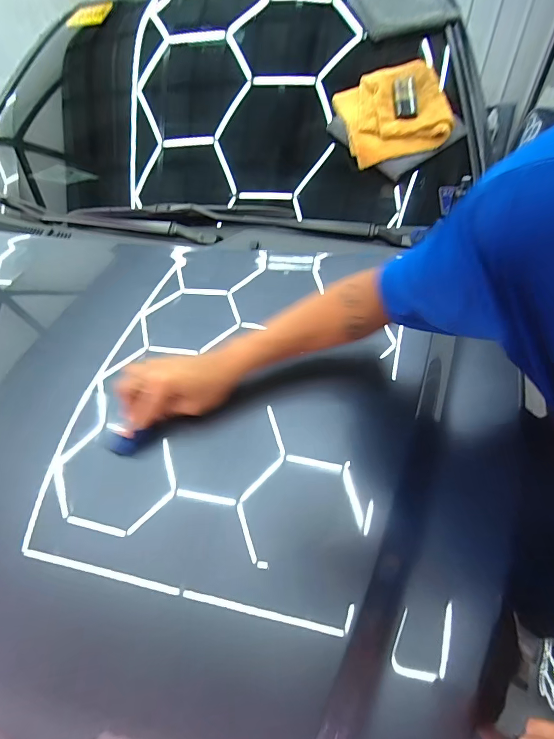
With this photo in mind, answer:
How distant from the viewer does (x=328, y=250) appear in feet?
2.375

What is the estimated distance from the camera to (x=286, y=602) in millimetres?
851

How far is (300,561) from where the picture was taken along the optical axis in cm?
93.5

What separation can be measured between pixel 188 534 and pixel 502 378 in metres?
0.851

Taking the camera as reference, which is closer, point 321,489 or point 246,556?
point 246,556

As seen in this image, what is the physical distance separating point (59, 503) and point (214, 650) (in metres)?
0.613

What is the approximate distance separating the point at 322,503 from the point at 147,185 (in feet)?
6.756

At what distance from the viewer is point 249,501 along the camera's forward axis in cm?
108.3

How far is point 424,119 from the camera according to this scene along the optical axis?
2.556 ft

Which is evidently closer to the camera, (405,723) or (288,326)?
(288,326)

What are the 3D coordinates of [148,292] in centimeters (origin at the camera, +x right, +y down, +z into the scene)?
(-68.2, -40.8, 187.8)

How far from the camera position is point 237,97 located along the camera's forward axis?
5.406 feet

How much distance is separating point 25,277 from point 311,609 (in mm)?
2181

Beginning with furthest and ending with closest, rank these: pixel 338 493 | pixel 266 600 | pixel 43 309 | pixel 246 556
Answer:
pixel 43 309 > pixel 338 493 > pixel 246 556 > pixel 266 600

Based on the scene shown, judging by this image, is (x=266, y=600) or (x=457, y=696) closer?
(x=457, y=696)

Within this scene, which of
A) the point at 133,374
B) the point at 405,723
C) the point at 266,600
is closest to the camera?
the point at 133,374

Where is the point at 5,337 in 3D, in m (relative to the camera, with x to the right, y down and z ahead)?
(-1.259, -0.147, 1.643)

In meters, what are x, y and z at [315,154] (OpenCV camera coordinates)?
(0.188, -1.049, 1.725)

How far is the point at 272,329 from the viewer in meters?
0.446

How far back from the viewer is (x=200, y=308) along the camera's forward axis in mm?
1881

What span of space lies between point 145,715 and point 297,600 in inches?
14.45

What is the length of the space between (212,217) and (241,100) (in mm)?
1252

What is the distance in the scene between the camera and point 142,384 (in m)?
0.435
